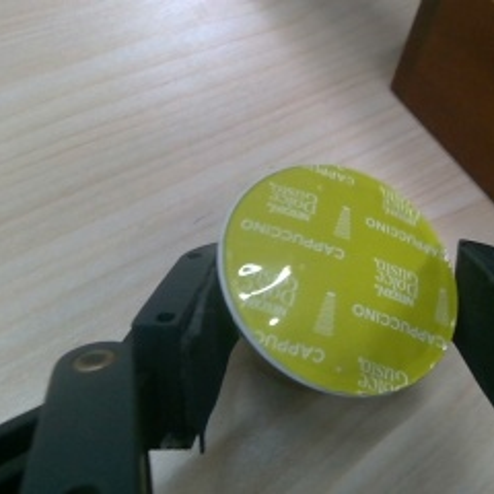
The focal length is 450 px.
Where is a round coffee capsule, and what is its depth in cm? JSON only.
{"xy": [338, 276], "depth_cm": 8.5}
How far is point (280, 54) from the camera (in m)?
0.168
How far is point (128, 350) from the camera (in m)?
0.067
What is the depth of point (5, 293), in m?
0.118
